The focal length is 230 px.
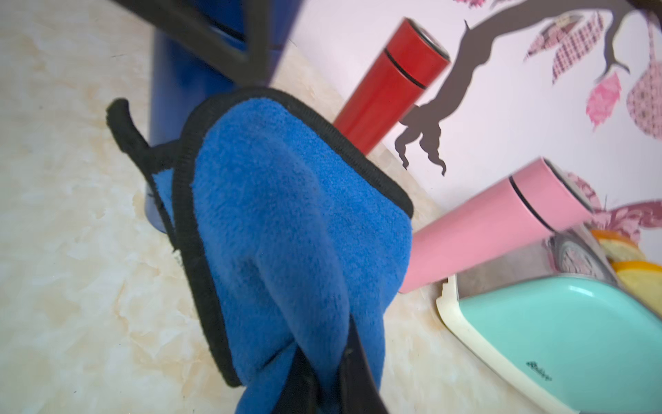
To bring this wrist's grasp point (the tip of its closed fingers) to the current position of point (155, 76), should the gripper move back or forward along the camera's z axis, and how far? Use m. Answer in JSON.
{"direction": "forward", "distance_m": 0.030}

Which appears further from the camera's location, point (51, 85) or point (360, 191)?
point (51, 85)

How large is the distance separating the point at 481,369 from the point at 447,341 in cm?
7.0

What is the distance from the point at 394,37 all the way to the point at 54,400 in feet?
1.256

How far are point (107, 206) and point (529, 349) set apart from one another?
51.1 centimetres

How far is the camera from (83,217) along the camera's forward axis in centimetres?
21.9

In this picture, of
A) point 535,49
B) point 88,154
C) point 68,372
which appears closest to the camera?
point 68,372

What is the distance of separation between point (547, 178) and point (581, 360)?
23.2cm

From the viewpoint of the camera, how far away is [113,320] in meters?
0.191

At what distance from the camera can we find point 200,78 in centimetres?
11.2

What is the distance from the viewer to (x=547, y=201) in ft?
0.681

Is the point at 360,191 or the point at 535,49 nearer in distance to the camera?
the point at 360,191

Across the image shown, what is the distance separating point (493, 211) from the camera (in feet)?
0.754

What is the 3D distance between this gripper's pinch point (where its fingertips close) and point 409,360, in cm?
29.0

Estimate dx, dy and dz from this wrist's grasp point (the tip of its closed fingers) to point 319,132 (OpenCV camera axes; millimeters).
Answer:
(-2, -80, 14)

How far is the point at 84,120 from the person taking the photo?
0.893 ft

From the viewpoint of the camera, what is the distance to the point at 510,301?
284 mm

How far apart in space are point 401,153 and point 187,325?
20.79 inches

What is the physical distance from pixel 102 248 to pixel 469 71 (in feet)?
2.021

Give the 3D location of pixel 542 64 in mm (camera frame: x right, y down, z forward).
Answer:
(383, -217, 402)

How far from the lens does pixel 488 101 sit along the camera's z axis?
0.457m

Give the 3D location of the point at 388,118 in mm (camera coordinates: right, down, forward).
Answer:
(72, -83, 257)

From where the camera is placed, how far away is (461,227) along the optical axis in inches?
9.88

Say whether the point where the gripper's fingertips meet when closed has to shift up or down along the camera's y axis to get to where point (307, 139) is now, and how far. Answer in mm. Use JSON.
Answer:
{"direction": "up", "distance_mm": 76}

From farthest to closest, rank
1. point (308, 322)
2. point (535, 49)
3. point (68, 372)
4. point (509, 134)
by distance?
1. point (509, 134)
2. point (535, 49)
3. point (68, 372)
4. point (308, 322)

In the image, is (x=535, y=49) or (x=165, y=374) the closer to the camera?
(x=165, y=374)

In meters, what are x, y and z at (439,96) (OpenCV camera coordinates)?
(0.252, -0.204, 0.497)
